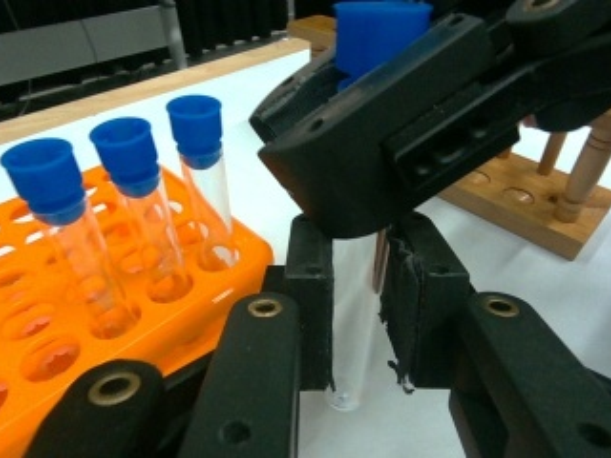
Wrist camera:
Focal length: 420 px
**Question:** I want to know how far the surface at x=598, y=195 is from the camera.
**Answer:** 10.2in.

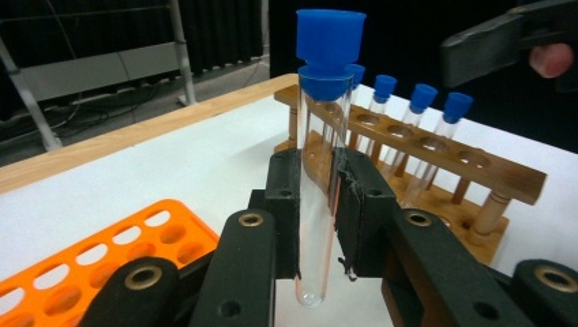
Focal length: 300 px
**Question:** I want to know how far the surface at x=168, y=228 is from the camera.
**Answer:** 8.2in.

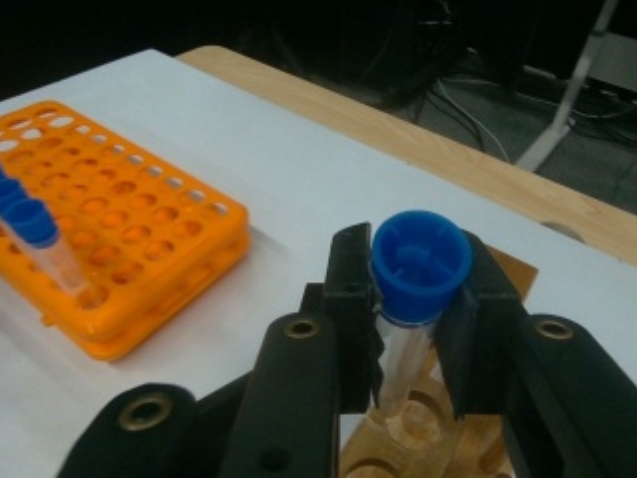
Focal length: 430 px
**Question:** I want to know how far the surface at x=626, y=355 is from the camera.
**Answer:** 10.6in.

